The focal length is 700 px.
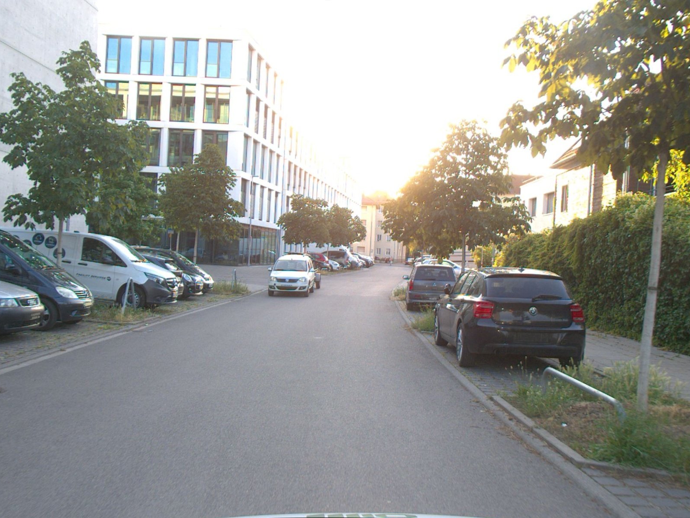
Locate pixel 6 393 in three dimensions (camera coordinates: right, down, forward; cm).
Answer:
(-375, 142, 760)

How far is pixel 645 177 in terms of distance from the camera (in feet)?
24.2

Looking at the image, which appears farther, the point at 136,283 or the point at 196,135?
the point at 196,135

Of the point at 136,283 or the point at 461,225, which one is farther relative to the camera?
the point at 136,283

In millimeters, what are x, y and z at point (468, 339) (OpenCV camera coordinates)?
(1785, 1106, 10108)

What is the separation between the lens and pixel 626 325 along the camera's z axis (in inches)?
625

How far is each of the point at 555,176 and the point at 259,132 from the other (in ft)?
82.1

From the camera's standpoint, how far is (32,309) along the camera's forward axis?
11.3 metres

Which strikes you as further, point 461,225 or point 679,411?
point 461,225

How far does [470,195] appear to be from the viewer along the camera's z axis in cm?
1555

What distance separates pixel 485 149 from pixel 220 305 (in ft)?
35.1

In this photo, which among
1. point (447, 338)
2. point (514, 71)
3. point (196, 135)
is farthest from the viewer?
point (196, 135)

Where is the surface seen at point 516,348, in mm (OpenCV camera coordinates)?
(2353, 1164, 9633)

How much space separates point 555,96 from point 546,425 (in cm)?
282

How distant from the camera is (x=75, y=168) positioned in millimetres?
14756

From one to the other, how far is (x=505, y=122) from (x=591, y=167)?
1052 mm

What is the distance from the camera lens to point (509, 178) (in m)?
16.2

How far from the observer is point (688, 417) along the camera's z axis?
21.5ft

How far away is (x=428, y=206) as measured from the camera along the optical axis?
16059 millimetres

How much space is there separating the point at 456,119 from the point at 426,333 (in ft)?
15.9

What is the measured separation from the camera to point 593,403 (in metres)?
7.15

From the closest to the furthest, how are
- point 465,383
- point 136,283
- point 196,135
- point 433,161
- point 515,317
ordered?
1. point 465,383
2. point 515,317
3. point 433,161
4. point 136,283
5. point 196,135

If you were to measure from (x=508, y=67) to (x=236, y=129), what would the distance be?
48654 mm
